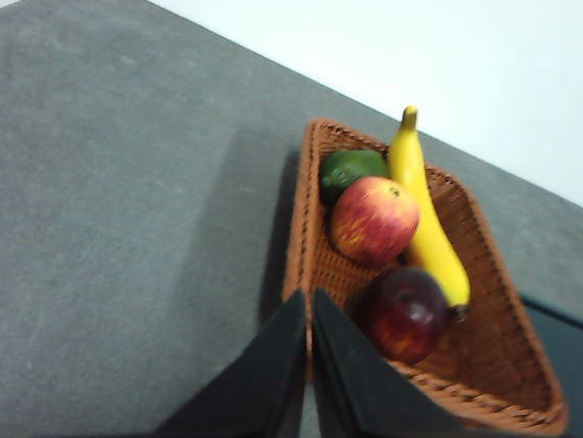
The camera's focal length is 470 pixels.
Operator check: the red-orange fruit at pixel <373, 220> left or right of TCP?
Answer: right
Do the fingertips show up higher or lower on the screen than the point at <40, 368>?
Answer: Higher
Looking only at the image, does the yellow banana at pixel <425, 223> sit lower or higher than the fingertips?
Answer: Higher
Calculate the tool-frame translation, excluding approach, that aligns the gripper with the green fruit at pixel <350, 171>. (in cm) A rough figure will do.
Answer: 4 to the right, then 6 down
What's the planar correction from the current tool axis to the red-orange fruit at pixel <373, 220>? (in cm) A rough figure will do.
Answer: 5 to the right, then 8 down
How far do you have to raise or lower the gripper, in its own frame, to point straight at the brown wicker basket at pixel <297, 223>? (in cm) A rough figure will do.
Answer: 6 down
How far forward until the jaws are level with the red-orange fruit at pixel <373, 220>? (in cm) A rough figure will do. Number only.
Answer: 23
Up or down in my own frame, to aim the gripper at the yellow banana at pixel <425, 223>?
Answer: down
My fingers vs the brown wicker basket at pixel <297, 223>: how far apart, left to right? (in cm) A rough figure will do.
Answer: 1 to the left
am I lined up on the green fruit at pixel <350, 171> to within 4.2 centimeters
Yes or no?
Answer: No
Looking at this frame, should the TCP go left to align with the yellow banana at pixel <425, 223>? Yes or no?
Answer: No
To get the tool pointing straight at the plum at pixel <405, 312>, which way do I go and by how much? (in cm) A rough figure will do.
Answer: 6 to the right, then 11 down
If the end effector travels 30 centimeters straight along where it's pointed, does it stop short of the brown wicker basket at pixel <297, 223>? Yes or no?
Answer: No
